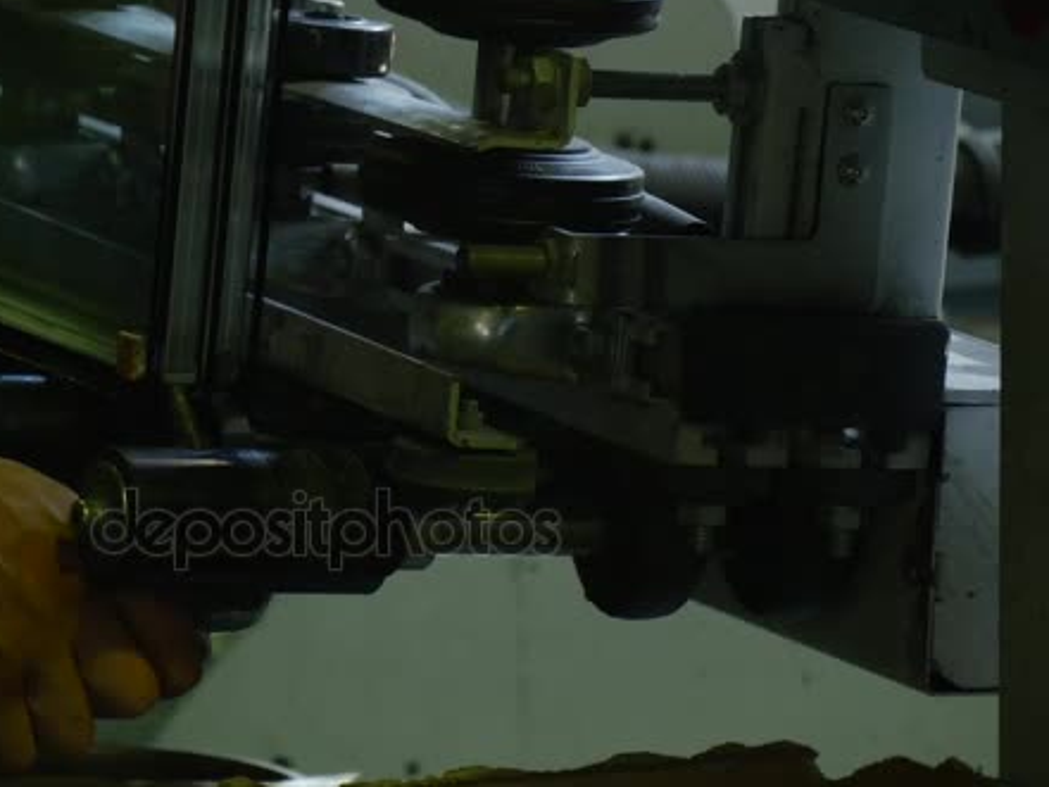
[INFO] the metal rod at column 657, row 86 depth: 1.61 meters
[INFO] camera-to-surface at column 3, row 590 distance: 1.44 meters
[INFO] dist the yellow metal part at column 543, row 98 to the black rubber roller at column 503, row 189: 0.04 meters
[INFO] estimated 3D distance, the cylindrical roller at column 234, row 521 to the metal rod at column 657, row 86: 0.30 meters
[INFO] the cylindrical roller at column 234, row 521 depth estimate: 1.43 meters
[INFO] lens-to-black rubber roller at column 503, row 189 distance: 1.58 meters
